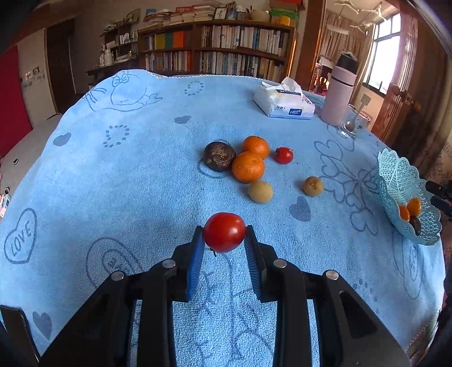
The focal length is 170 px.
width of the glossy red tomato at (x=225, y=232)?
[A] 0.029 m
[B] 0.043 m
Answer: [A] 0.029 m
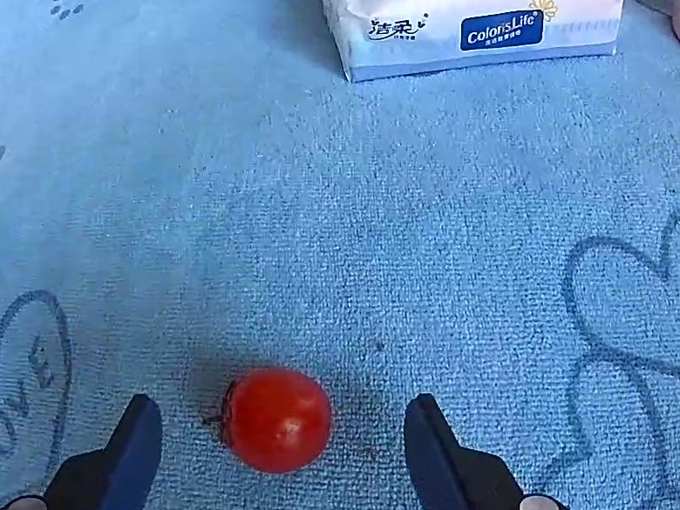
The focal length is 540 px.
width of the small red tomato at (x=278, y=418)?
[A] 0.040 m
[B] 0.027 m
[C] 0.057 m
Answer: [B] 0.027 m
